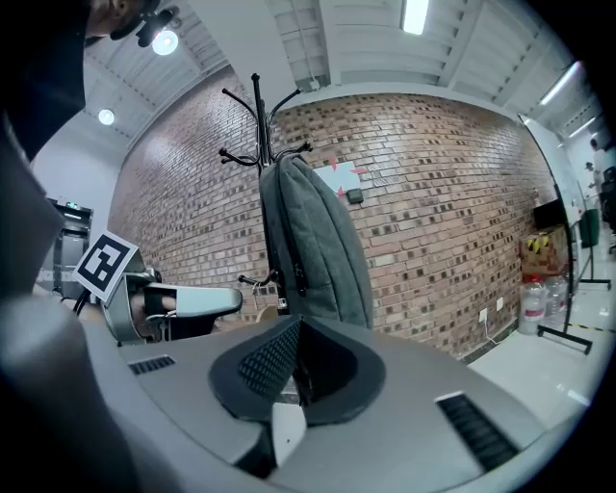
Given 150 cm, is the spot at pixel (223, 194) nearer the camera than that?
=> yes
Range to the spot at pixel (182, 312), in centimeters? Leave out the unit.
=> 10.6
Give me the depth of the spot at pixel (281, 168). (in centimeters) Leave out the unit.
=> 20.4
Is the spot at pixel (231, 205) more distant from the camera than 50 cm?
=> yes
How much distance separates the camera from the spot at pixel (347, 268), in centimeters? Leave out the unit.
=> 19.2
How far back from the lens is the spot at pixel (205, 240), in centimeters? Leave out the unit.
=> 103.6
